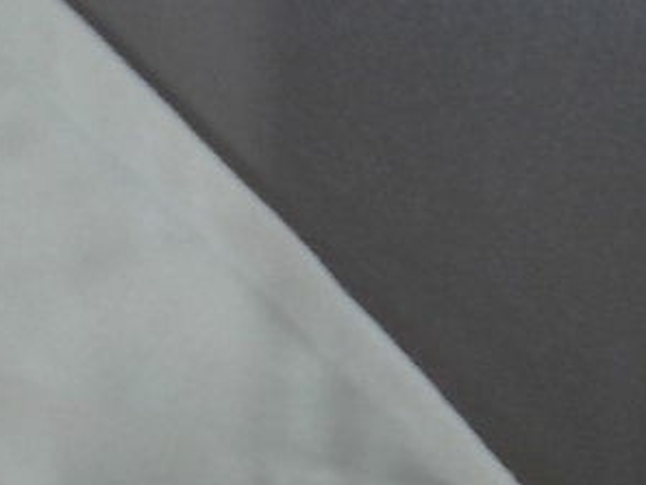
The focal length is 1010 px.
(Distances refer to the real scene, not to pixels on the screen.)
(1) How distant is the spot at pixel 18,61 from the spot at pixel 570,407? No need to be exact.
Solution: about 9 cm
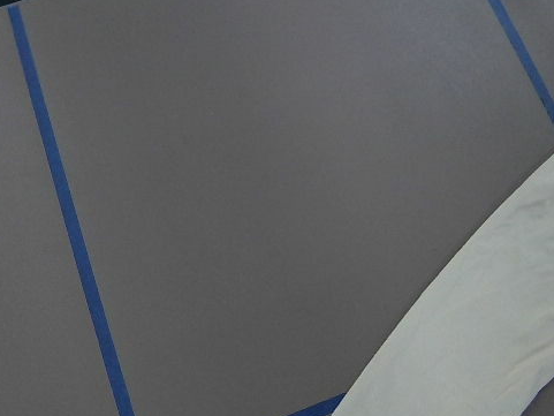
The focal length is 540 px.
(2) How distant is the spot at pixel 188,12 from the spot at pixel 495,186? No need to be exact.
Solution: about 29 cm
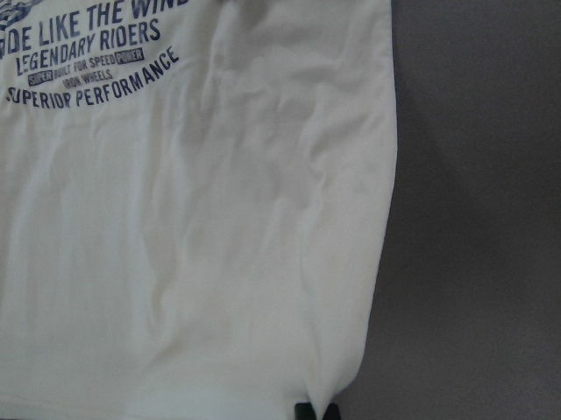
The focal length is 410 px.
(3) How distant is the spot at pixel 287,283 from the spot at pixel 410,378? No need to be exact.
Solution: about 9 cm
